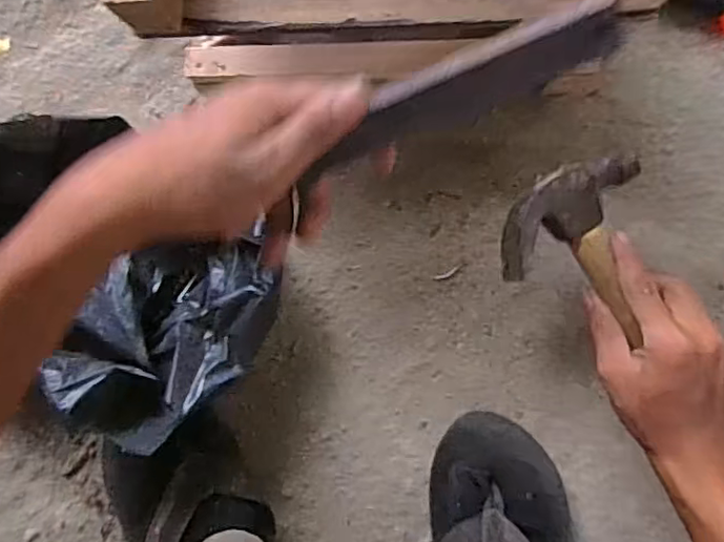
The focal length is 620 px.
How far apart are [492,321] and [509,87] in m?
0.204

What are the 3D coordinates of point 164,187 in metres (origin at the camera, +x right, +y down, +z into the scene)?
(-0.084, -0.036, 0.255)

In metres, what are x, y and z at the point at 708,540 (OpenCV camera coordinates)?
(0.212, 0.165, 0.429)

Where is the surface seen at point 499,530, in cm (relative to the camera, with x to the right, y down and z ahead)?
(10.1, 19.6, 50.7)

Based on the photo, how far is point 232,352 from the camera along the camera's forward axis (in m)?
0.487

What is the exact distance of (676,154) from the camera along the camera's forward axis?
1.836ft

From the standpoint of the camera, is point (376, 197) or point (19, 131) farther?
point (376, 197)

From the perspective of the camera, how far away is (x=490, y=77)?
542 mm

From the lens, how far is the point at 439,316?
1.837ft

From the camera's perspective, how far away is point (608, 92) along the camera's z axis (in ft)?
1.820

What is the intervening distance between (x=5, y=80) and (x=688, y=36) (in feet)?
2.054

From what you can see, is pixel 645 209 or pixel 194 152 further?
pixel 645 209

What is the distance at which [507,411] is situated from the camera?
1.840ft

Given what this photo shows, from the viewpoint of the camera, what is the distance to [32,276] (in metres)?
0.251

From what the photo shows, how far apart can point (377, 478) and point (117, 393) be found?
9.26 inches

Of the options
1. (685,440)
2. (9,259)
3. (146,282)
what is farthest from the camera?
(146,282)

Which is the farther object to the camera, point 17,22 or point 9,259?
point 17,22

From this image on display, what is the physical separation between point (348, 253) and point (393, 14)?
0.757 feet

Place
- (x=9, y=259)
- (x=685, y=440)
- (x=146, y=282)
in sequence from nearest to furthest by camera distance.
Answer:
1. (x=9, y=259)
2. (x=685, y=440)
3. (x=146, y=282)

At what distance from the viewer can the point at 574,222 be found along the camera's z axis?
475 millimetres

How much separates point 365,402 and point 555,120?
298 millimetres

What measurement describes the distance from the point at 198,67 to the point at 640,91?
37.9cm

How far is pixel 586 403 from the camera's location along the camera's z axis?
1.846 feet
